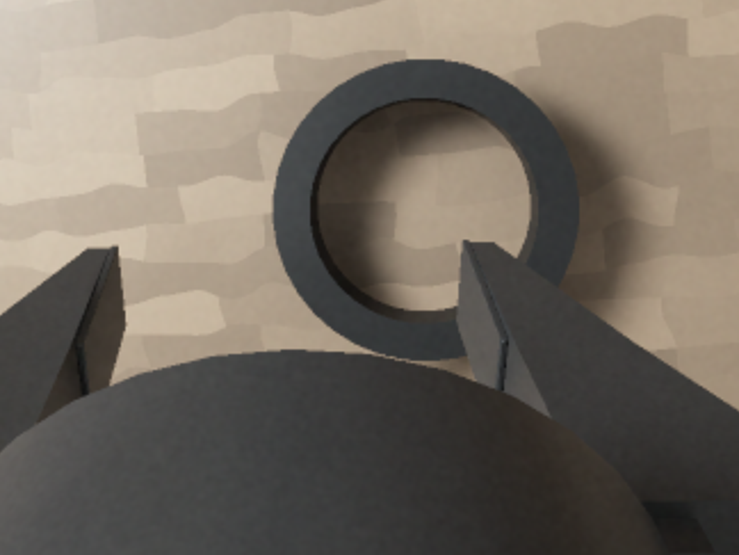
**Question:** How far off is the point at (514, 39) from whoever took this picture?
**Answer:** 328 mm

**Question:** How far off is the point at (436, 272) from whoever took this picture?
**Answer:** 341 mm

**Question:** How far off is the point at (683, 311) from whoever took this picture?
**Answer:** 338 mm

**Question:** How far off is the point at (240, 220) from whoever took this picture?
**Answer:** 342 mm

